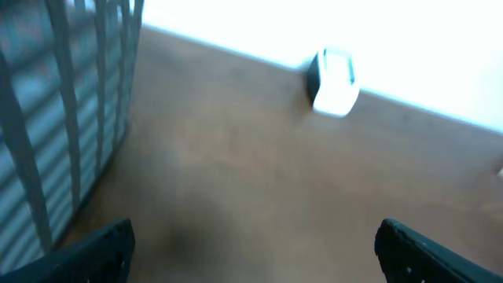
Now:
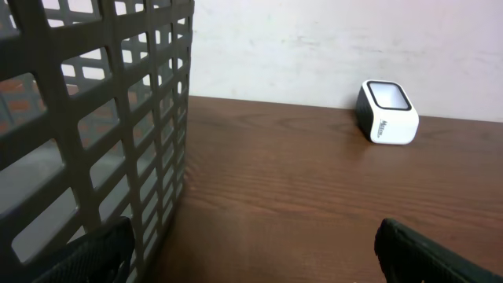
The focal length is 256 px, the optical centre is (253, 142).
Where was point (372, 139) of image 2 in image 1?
[314, 106]
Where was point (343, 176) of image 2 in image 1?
[281, 136]
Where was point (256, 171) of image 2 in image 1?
[202, 120]
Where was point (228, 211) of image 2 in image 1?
[170, 156]
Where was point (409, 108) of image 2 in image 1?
[353, 80]
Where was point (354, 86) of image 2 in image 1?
[311, 50]
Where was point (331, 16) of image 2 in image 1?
out of view
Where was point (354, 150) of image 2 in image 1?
[297, 114]
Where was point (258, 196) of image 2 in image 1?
[201, 145]
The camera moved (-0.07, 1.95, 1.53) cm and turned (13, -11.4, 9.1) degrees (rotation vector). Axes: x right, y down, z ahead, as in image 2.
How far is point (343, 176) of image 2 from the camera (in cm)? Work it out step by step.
Match in image 1: (281, 136)
Lens distortion: small
Corrected for the turn = (281, 136) rotated by (-13, 11.4, -9.1) degrees = (339, 187)
Shift in y = 187 - 176 = 11 px
Pixels from centre = 187 - 142 = 45 px
Depth = (focal length · move down - pixels from centre · move ahead) / shift = (256 · 1.95 - 45 · 1.53) / 11 = (499.2 - 68.85) / 11 = 430.35 / 11 = 39.1 cm
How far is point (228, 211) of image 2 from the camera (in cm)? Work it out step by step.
Match in image 1: (170, 156)
Lens distortion: small
Corrected for the turn = (170, 156) rotated by (-13, 11.4, -9.1) degrees = (229, 223)
Shift in y = 223 - 211 = 12 px
Pixels from centre = 223 - 142 = 81 px
Depth = (focal length · move down - pixels from centre · move ahead) / shift = (256 · 1.95 - 81 · 1.53) / 12 = (499.2 - 123.93) / 12 = 375.27 / 12 = 31.3 cm
